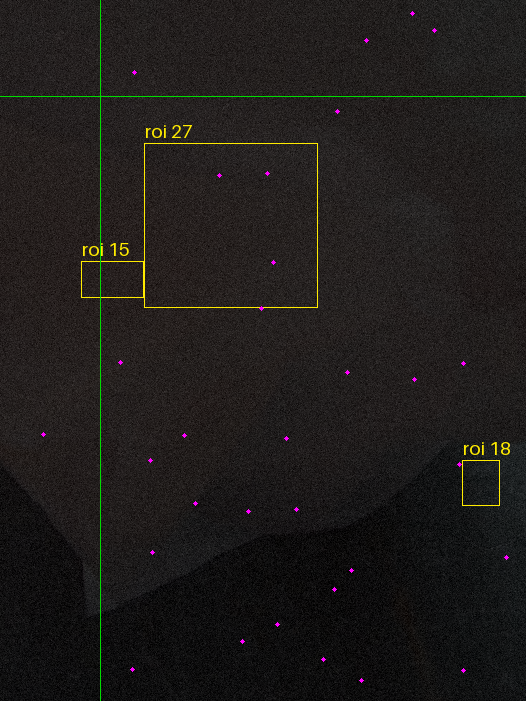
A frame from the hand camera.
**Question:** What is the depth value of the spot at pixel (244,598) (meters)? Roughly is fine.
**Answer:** 0.23 m

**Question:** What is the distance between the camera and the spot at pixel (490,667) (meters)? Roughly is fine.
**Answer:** 0.22 m

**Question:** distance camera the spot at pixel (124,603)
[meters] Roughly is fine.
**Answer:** 0.24 m

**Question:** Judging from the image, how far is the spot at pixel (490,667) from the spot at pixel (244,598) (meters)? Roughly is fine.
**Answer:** 0.09 m

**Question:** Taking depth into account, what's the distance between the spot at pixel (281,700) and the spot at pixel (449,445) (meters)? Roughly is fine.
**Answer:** 0.11 m

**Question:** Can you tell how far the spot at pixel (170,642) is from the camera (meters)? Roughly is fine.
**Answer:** 0.23 m

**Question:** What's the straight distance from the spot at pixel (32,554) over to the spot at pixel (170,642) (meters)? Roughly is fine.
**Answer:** 0.07 m

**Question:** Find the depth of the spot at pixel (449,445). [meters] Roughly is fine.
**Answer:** 0.23 m

